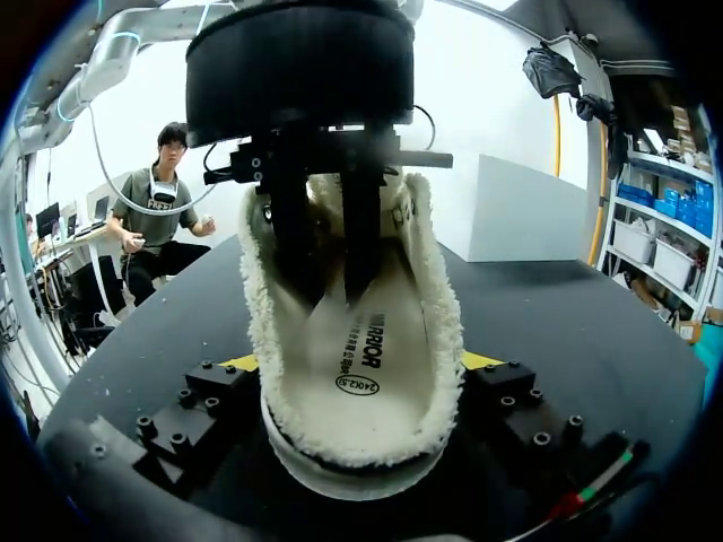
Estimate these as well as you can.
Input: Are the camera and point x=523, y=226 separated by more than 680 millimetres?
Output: No
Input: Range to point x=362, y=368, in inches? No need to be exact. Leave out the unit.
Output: 4
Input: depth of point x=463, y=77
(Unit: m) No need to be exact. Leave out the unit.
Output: 1.14
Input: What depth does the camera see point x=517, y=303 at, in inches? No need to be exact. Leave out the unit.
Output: 8
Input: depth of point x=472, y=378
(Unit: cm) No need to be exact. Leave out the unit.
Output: 8
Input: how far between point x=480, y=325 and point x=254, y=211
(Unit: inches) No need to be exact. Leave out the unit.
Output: 7
